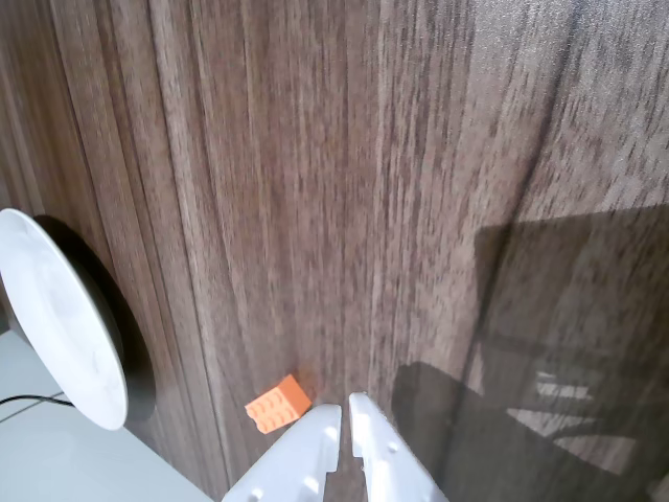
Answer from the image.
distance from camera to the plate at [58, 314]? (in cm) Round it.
About 35cm
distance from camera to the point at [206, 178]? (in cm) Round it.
About 17cm
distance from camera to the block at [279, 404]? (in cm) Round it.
About 17cm
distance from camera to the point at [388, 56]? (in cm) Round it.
About 10cm
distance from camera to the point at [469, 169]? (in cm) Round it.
About 10cm
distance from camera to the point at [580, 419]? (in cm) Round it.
About 10cm
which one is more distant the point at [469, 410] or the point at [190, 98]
The point at [190, 98]
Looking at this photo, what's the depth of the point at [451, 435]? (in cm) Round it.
About 13cm
